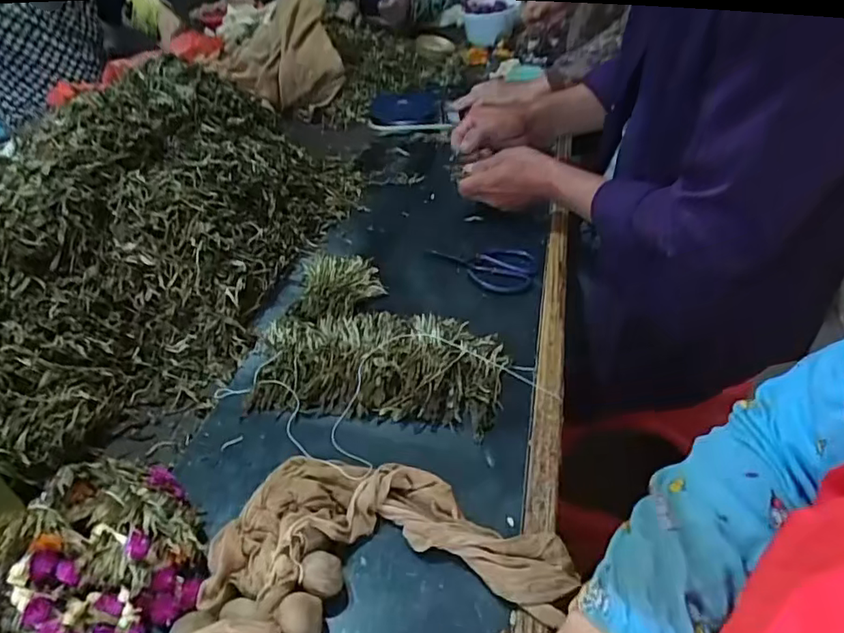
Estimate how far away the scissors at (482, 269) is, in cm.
71.6
